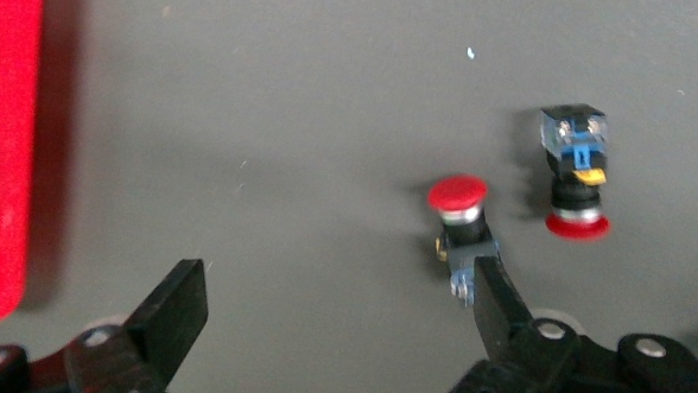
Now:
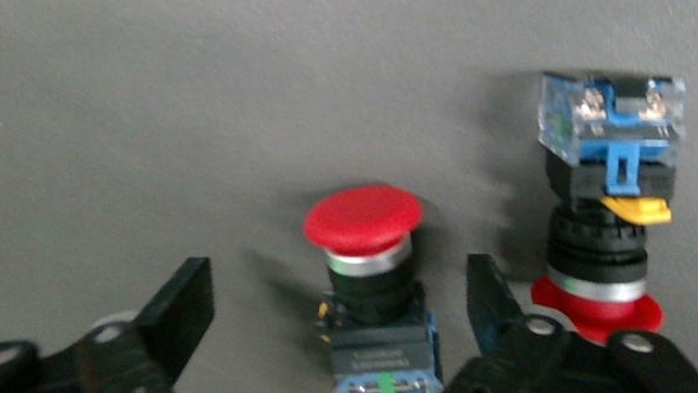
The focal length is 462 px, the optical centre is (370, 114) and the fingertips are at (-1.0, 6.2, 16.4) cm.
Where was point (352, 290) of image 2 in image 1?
[455, 228]
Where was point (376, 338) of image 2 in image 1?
[470, 251]
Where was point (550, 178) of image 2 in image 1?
[549, 163]
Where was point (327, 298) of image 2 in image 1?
[439, 236]
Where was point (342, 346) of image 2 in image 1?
[453, 255]
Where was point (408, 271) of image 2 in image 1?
[481, 217]
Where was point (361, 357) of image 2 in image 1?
[464, 260]
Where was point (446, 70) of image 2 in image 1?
[490, 112]
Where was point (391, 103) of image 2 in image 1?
[462, 132]
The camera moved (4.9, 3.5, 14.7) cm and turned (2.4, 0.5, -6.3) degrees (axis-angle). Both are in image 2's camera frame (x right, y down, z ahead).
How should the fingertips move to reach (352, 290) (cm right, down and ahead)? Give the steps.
In image 1: (455, 228)
Lens distortion: small
Without the rotation = (455, 228) rotated by (-2.4, -0.5, 6.3) degrees = (438, 257)
Shift in x = 438 - 352 = 86 px
Pixels from centre = 438 - 370 = 68 px
Depth = (focal length * move right - pixels from centre * move ahead) / shift = (462 * 4.9 - 68 * 14.7) / 86 = (2263.8 - 999.6) / 86 = 1264.2 / 86 = 14.7 cm
Right of the camera = (x - centre x) * depth / focal length = (352 - 370) * 14.7 / 462 = -0.6 cm
Down from the camera = (y - centre y) * depth / focal length = (290 - 114) * 14.7 / 462 = 5.6 cm
Offset = (right, down, depth) - fingertips = (-0.6, 5.6, 14.7) - (-1.0, 6.2, 16.4) = (0.4, -0.6, -1.7) cm
Is that point where the fingertips would close? yes
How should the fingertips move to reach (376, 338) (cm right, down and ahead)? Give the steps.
In image 1: (470, 251)
Lens distortion: small
Without the rotation = (470, 251) rotated by (-2.4, -0.5, 6.3) degrees = (450, 282)
Shift in x = 450 - 376 = 74 px
Pixels from centre = 450 - 370 = 80 px
Depth = (focal length * move right - pixels from centre * move ahead) / shift = (462 * 4.9 - 80 * 14.7) / 74 = (2263.8 - 1176) / 74 = 1087.8 / 74 = 14.7 cm
Right of the camera = (x - centre x) * depth / focal length = (376 - 370) * 14.7 / 462 = 0.2 cm
Down from the camera = (y - centre y) * depth / focal length = (338 - 114) * 14.7 / 462 = 7.1 cm
Offset = (right, down, depth) - fingertips = (0.2, 7.1, 14.7) - (-1.0, 6.2, 16.4) = (1.2, 0.9, -1.7) cm
Is that point where the fingertips would close? yes
